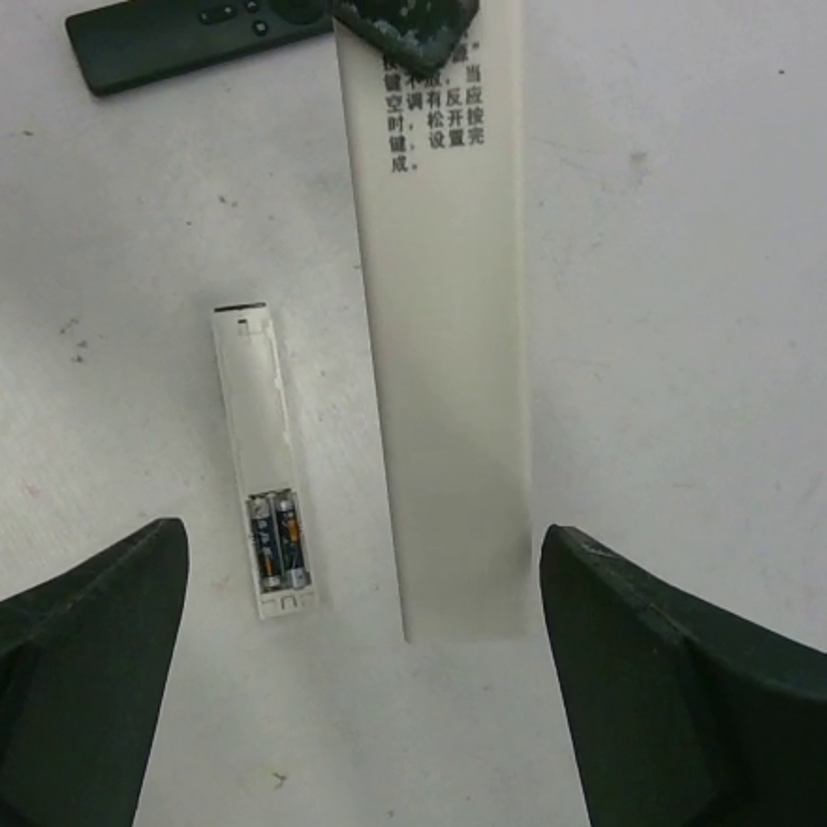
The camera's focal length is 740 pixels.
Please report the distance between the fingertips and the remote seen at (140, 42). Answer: 12.8 in
